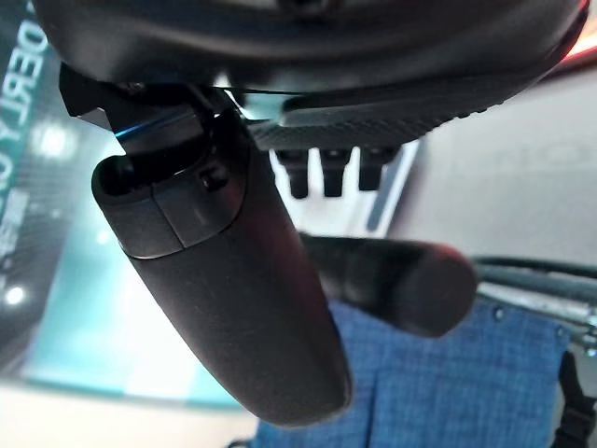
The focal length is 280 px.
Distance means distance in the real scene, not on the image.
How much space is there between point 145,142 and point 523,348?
0.409m

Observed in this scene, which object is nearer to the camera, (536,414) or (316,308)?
(316,308)

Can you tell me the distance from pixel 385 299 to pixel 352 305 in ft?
0.077

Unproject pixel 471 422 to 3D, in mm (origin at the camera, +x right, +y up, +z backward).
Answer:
(174, -188, -275)

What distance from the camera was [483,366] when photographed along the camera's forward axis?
0.954 ft

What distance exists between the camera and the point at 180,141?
54 mm

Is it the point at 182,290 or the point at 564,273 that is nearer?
the point at 182,290

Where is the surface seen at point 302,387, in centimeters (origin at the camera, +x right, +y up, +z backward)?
(0.1, -3.6, -6.6)

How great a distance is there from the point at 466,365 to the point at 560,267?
0.152 metres

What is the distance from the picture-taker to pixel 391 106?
0.054 m

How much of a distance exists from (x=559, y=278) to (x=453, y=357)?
14.2 cm

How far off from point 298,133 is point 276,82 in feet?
0.093

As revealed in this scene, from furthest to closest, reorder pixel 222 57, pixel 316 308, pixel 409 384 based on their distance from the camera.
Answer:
pixel 409 384, pixel 316 308, pixel 222 57

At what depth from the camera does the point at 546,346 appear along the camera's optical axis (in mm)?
321

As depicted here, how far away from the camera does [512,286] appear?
317mm

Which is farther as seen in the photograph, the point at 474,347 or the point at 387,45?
the point at 474,347

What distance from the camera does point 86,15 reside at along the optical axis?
0.035 m

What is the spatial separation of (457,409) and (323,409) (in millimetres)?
284

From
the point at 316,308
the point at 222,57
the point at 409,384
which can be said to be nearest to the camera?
the point at 222,57

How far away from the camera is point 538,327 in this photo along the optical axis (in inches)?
12.55

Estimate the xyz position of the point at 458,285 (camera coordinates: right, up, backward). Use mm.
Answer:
(53, -17, -91)

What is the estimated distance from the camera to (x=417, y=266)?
8.7 centimetres

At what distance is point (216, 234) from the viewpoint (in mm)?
52
